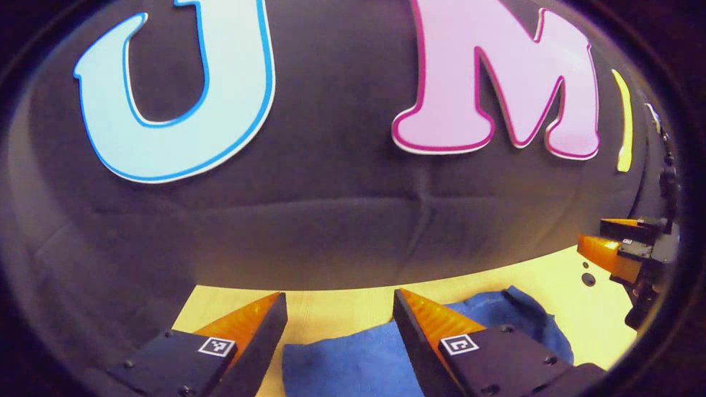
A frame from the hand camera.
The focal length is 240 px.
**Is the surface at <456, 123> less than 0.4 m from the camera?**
yes

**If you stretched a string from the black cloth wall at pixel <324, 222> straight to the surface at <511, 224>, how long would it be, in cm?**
Estimated: 31.8 cm.

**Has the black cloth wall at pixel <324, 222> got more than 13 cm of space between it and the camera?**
yes

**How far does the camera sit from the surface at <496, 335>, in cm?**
The surface at <496, 335> sits about 6.4 cm away.

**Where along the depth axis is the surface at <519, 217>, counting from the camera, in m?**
I'd say 0.327 m.

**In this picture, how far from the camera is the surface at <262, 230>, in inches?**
12.1 in, roughly.

